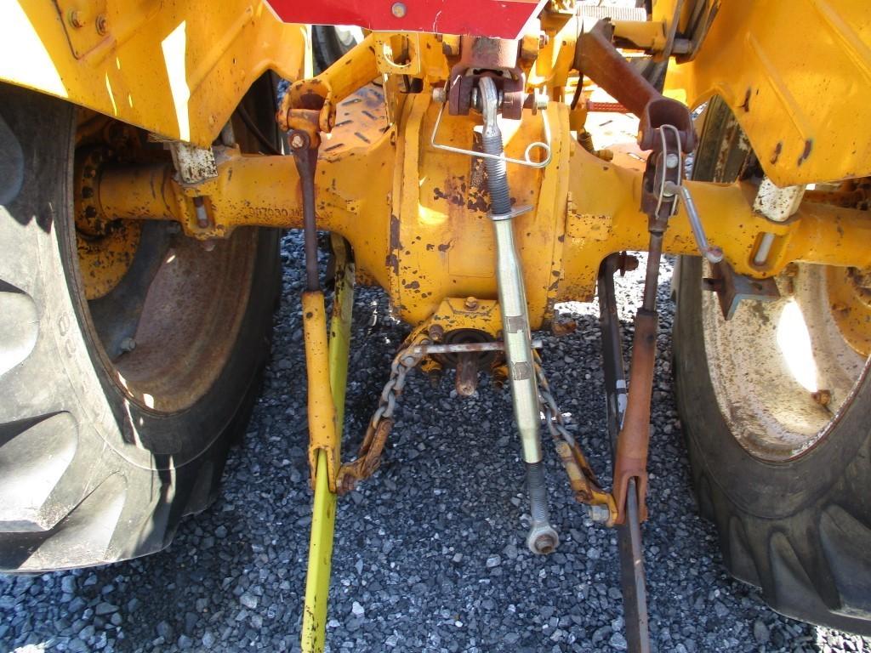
**Question:** Depth of the rusty lift link at (658, 211) from the viewer?
A. 0.8 m
B. 2.6 m
C. 4.9 m
D. 1.4 m
**Answer:** D. 1.4 m

**Question:** Which lies at a shorter distance from the camera: the wheel rim at (159, 302) or the adjustable leveling rod at (516, 325)?
A. the wheel rim
B. the adjustable leveling rod
**Answer:** B. the adjustable leveling rod

**Question:** Please tell me the depth of the chain at (379, 420) as seen from the camera.
A. 1.6 m
B. 3.3 m
**Answer:** A. 1.6 m

**Question:** Pick the farther one: the yellow painted metal at (320, 387) or the spot at pixel (239, 321).
A. the yellow painted metal at (320, 387)
B. the spot at pixel (239, 321)
**Answer:** B. the spot at pixel (239, 321)

**Question:** In this picture, how far from the camera is the spot at pixel (230, 402)?
A. 1.8 m
B. 12.4 m
C. 6.5 m
D. 3.4 m
**Answer:** A. 1.8 m

